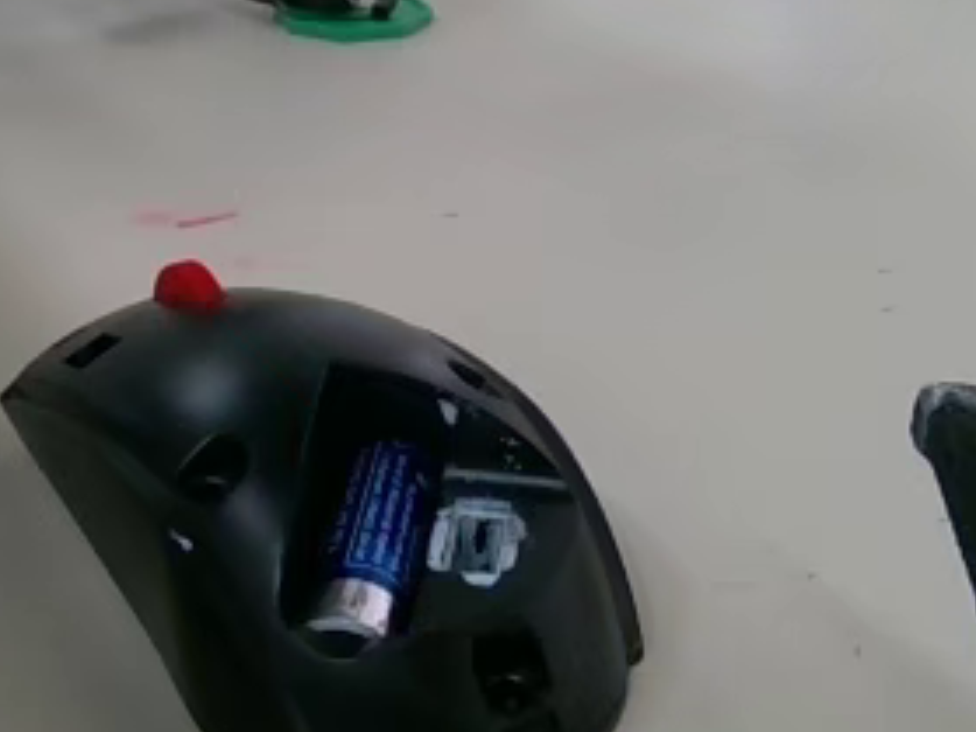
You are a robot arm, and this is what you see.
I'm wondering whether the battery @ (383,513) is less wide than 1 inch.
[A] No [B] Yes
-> [B] Yes
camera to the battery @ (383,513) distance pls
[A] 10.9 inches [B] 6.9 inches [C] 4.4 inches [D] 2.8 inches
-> [B] 6.9 inches
